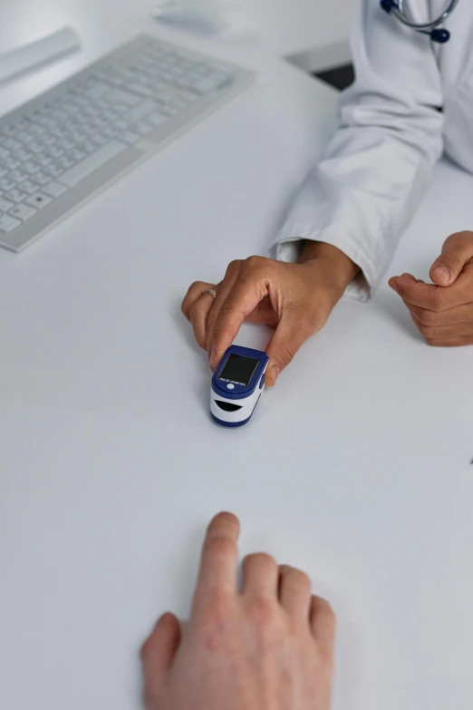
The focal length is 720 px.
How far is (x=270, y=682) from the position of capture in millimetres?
450

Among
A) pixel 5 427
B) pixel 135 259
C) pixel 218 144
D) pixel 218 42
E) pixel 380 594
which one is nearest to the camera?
pixel 380 594

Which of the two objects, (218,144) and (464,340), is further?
(218,144)

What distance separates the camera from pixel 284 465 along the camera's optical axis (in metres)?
0.59

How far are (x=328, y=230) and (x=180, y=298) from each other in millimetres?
183

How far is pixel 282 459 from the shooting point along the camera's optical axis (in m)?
0.60

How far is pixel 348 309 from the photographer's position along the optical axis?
76cm

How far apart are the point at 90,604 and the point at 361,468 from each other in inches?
9.4

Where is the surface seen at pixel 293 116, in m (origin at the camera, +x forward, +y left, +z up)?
(1.03, -0.08, 0.34)

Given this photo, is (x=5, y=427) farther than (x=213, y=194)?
No

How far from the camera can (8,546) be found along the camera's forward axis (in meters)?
0.53

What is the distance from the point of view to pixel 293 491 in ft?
1.88

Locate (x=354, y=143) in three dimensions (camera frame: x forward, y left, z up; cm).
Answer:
(88, -15, 26)

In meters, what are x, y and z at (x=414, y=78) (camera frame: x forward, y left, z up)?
(0.89, -0.22, 0.34)

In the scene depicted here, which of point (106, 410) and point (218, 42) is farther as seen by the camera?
point (218, 42)

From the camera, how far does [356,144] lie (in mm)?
880

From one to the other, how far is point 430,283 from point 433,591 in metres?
0.34

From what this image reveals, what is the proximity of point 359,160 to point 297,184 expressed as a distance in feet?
0.28

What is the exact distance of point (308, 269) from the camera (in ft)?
2.44

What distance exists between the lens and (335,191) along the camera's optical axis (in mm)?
821

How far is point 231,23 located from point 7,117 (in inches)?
19.5

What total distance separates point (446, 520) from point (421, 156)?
0.52 metres

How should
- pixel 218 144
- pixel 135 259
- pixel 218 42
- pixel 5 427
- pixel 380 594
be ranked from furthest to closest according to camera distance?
pixel 218 42 → pixel 218 144 → pixel 135 259 → pixel 5 427 → pixel 380 594
